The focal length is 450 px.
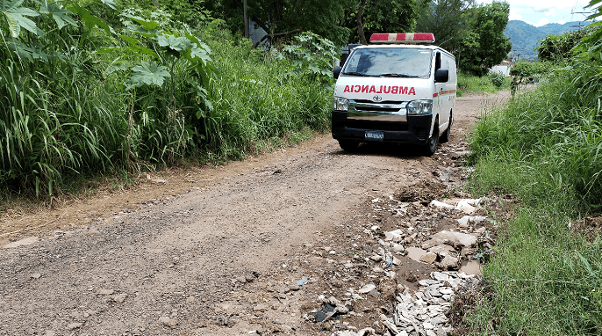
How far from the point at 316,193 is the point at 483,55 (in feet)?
174

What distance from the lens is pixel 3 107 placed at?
15.7 ft

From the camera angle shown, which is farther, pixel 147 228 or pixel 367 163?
pixel 367 163

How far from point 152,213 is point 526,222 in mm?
4031

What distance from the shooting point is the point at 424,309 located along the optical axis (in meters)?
3.48

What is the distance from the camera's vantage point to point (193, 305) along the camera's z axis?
316cm

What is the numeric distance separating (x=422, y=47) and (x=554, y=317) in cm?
645

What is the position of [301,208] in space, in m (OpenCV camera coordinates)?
(0.01, 0.47, 5.29)

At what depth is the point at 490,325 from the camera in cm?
306

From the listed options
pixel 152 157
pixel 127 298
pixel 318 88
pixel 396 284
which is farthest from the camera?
pixel 318 88

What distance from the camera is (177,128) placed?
22.2 feet

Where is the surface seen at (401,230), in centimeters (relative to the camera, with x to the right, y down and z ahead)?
(112, 70, 496)

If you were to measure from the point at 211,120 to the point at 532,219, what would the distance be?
16.0 feet

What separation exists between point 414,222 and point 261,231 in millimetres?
1898

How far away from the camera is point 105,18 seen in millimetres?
10251

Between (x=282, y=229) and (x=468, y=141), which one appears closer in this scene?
(x=282, y=229)

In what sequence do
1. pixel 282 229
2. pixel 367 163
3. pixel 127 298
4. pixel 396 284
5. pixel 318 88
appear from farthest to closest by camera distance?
pixel 318 88
pixel 367 163
pixel 282 229
pixel 396 284
pixel 127 298

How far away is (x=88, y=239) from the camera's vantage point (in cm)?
430

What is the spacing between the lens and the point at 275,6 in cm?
2175

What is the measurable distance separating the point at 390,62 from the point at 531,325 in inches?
244

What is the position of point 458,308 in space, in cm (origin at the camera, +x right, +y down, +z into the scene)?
(120, 106, 337)

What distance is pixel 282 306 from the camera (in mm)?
3246

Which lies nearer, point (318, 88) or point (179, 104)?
point (179, 104)
